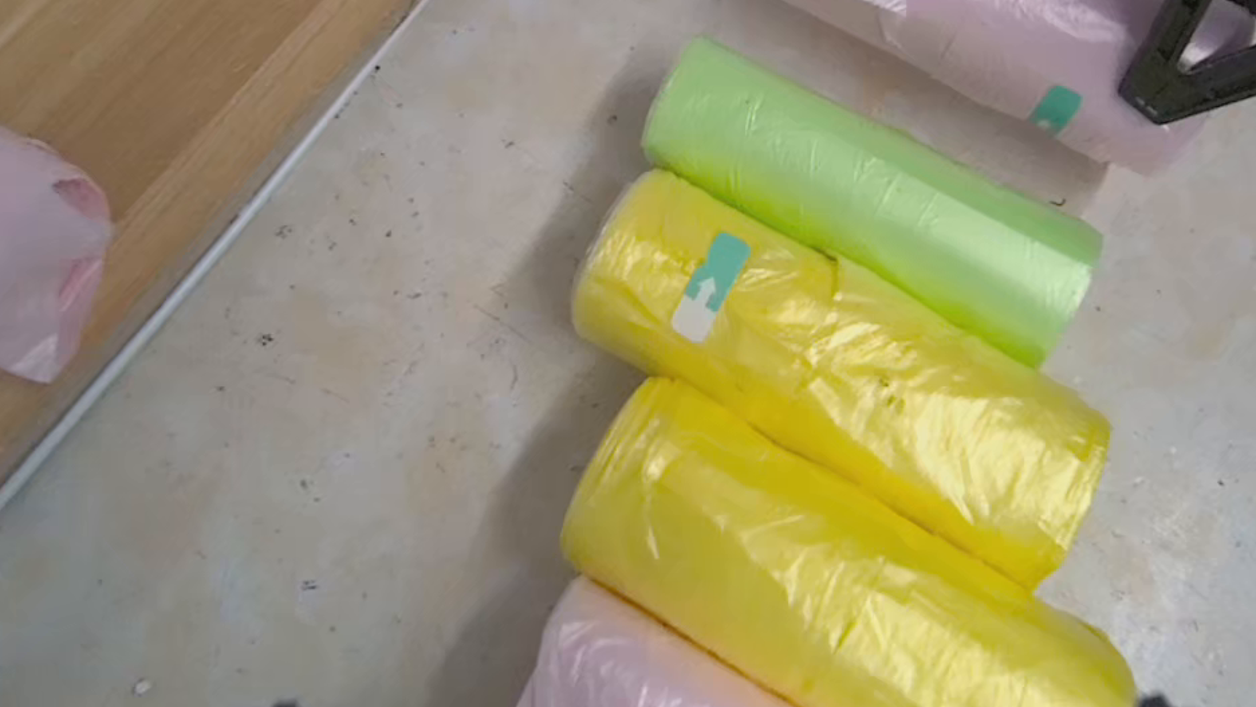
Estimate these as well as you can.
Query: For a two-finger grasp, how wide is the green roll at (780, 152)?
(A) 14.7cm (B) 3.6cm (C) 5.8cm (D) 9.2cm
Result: B
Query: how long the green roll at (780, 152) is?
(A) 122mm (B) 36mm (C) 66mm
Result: A
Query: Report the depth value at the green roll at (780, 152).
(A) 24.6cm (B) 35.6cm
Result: A
